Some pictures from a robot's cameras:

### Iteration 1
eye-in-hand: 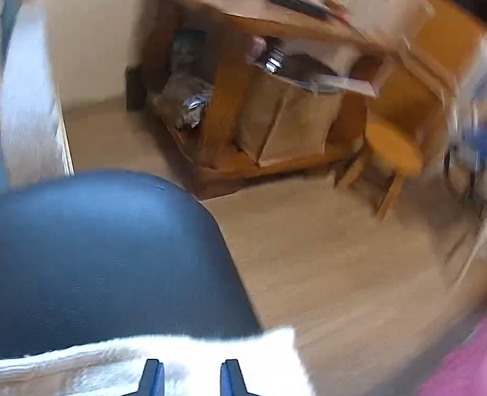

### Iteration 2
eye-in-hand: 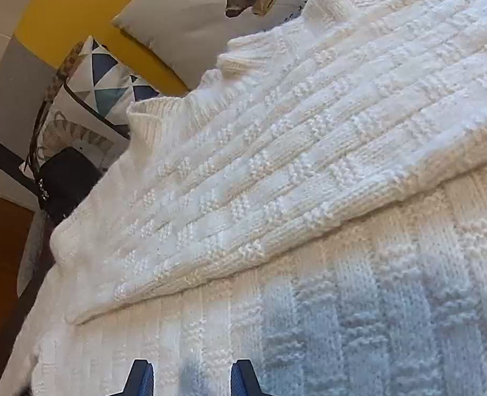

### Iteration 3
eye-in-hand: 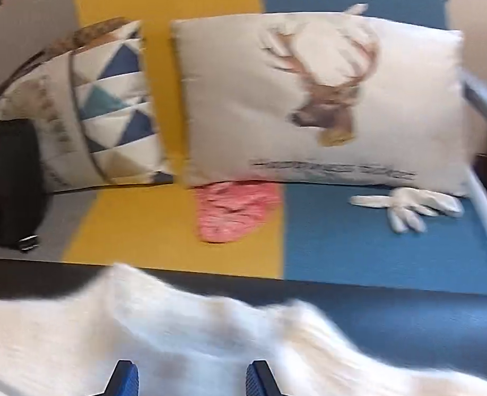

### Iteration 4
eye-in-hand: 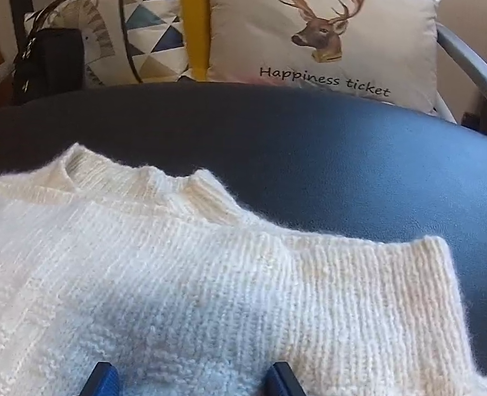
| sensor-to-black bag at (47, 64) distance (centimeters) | 61 |
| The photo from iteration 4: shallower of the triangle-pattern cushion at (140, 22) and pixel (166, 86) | pixel (166, 86) |
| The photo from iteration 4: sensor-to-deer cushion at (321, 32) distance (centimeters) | 59 |
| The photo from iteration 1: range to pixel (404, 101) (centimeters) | 134 |
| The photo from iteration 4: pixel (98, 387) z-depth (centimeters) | 8 |
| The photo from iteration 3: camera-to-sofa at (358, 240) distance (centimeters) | 45 |
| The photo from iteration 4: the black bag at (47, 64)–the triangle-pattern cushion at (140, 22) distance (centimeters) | 22 |
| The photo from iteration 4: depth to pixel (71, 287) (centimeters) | 13 |
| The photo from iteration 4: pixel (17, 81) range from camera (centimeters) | 70 |
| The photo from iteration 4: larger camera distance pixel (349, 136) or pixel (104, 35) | pixel (104, 35) |
